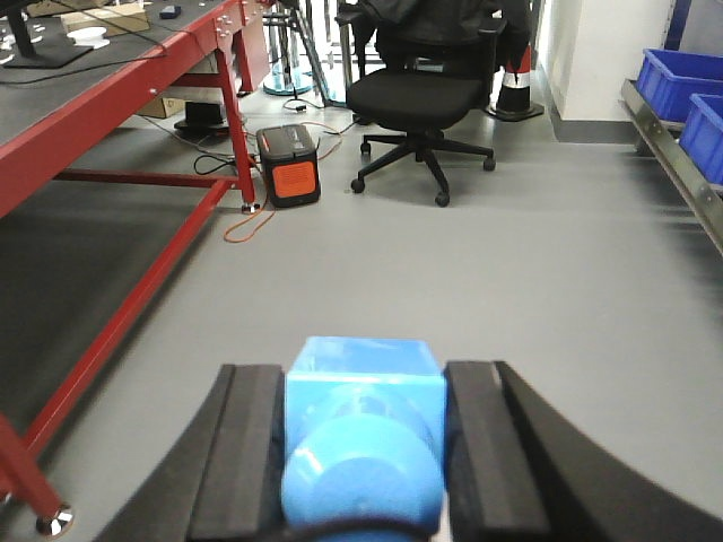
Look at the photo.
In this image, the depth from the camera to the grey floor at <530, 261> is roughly 77.6 in.
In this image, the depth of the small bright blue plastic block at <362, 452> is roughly 3.5 in.
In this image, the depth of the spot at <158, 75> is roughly 60.5 in.
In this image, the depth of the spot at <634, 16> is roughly 91.0 in.
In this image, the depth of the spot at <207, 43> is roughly 71.8 in.
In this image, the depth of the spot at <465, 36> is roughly 88.7 in.
